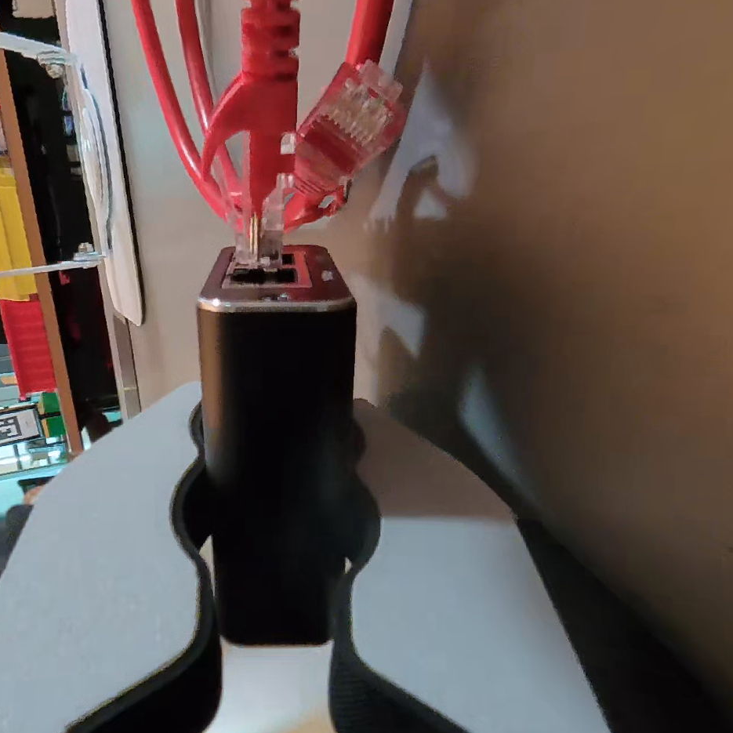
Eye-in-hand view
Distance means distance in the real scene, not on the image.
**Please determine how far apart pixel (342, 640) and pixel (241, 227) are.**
68 mm or so.

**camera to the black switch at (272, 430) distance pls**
87 mm.

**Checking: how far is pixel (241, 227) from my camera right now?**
Approximately 106 mm.

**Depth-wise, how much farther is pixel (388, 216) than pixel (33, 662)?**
Roughly 68 mm farther from the camera.

